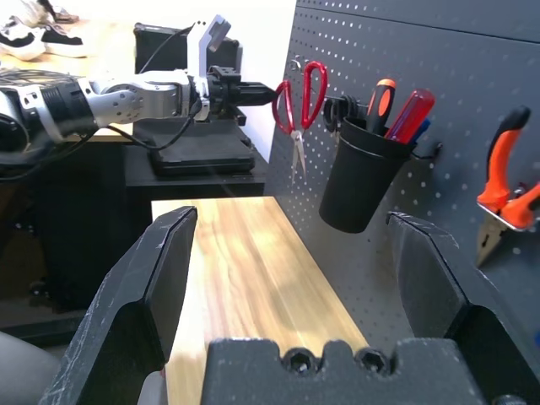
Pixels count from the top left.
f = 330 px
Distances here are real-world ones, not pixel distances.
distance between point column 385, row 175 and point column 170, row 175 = 0.812 m
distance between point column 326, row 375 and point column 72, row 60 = 1.507 m
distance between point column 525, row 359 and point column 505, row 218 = 0.248 m
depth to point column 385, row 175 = 0.340 m
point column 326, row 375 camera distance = 0.056 m
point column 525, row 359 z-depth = 0.064 m
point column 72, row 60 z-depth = 1.250 m
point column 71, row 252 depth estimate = 0.993 m
